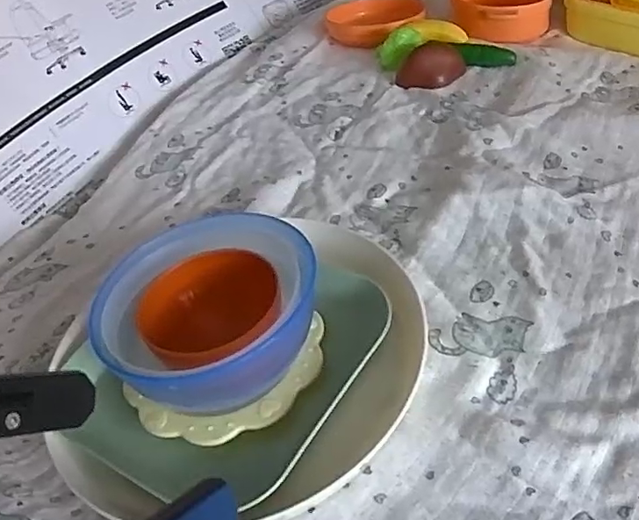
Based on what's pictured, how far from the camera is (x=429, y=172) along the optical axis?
401 millimetres

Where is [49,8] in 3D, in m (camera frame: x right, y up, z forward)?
(-0.256, 0.233, 0.536)

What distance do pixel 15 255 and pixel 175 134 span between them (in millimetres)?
155

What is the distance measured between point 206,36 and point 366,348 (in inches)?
18.01

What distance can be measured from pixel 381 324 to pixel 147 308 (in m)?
0.106

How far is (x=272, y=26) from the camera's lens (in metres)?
0.690

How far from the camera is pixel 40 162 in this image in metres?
0.503

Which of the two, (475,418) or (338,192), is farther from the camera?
(338,192)

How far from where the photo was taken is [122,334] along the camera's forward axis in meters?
0.275

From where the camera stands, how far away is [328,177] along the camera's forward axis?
41.7 centimetres

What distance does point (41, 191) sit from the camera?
49.8cm

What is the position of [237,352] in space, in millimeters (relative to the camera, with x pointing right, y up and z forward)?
(-32, -35, 250)

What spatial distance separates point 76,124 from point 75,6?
124mm

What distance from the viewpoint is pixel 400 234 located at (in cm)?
35.9

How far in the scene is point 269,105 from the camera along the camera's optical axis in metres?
0.513

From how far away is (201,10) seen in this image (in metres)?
0.632

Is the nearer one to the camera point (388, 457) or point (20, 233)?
point (388, 457)

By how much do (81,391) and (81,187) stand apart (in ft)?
1.126

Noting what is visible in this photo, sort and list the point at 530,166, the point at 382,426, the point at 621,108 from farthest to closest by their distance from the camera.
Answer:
the point at 621,108 → the point at 530,166 → the point at 382,426

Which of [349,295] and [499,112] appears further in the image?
[499,112]

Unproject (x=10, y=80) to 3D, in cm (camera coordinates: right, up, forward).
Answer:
(-27.0, 15.7, 50.3)

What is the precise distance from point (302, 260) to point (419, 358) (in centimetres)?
6.5

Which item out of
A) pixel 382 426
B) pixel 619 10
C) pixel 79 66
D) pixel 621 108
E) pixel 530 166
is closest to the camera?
pixel 382 426
